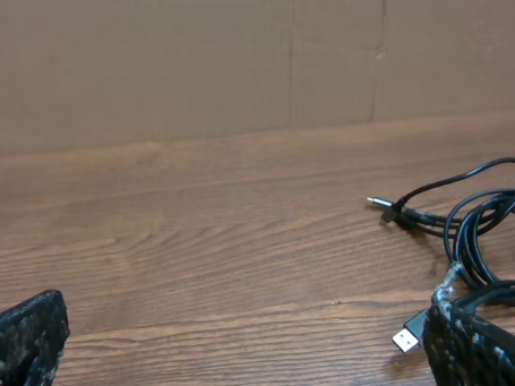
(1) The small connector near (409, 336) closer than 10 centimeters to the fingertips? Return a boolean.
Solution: False
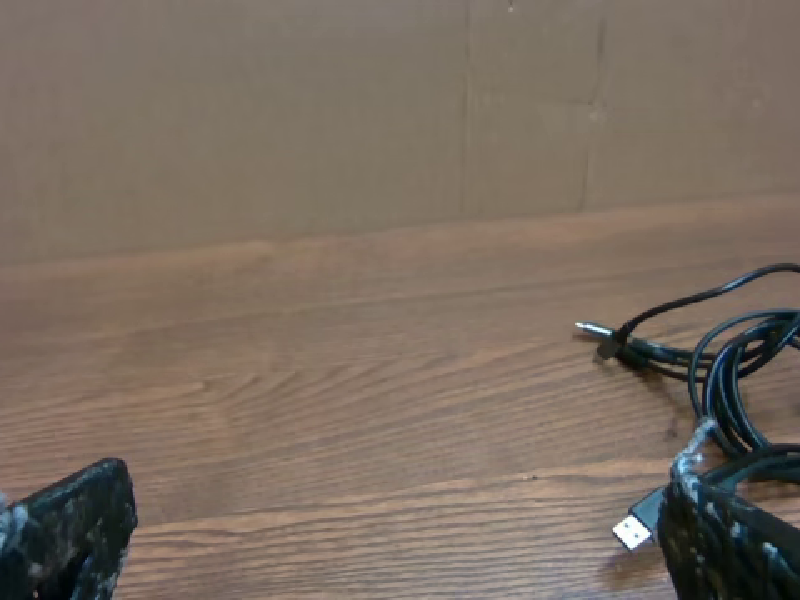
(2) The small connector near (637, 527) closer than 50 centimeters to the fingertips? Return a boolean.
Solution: True
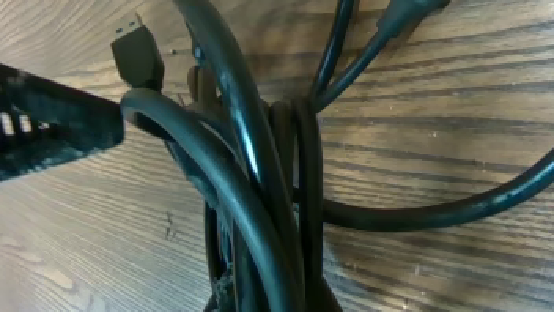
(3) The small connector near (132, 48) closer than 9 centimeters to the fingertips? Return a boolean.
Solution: False
